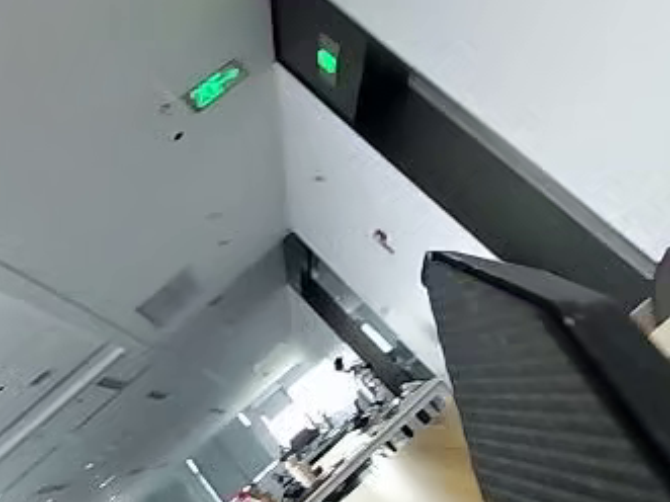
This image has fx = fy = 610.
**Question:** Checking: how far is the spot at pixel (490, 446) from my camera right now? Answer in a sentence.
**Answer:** I'd say 85 millimetres.

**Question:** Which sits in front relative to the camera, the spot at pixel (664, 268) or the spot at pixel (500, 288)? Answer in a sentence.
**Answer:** The spot at pixel (500, 288) is closer to the camera.

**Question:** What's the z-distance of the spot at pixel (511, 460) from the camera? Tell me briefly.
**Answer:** 80 millimetres from the camera.

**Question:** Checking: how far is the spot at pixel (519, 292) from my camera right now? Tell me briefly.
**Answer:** Estimated at 77 millimetres.

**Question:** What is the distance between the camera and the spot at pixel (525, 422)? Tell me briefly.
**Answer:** Roughly 76 millimetres.

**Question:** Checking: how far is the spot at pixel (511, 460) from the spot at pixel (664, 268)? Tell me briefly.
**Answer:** 679 millimetres

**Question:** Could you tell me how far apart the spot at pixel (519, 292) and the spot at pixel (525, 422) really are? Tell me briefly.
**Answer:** 15 millimetres or so.

